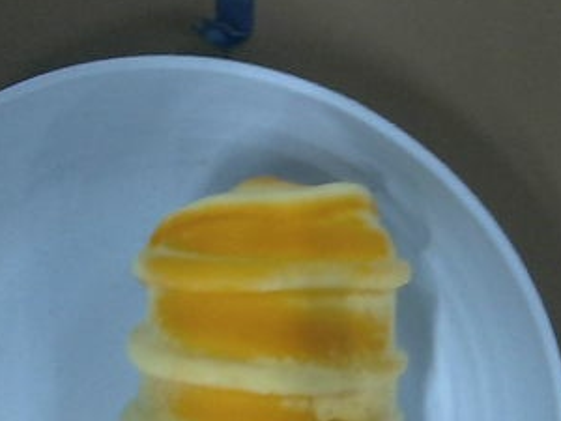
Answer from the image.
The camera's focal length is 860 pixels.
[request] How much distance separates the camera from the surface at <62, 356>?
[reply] 24.5 centimeters
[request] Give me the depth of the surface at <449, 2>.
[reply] 22.4 centimeters
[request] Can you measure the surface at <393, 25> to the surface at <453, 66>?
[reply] 1.9 centimeters
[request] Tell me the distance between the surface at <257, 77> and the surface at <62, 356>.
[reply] 9.8 centimeters
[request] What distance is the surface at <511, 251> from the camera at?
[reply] 20.2 centimeters
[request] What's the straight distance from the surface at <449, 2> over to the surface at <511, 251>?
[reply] 6.9 centimeters
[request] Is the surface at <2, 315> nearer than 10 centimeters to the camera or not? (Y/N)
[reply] N
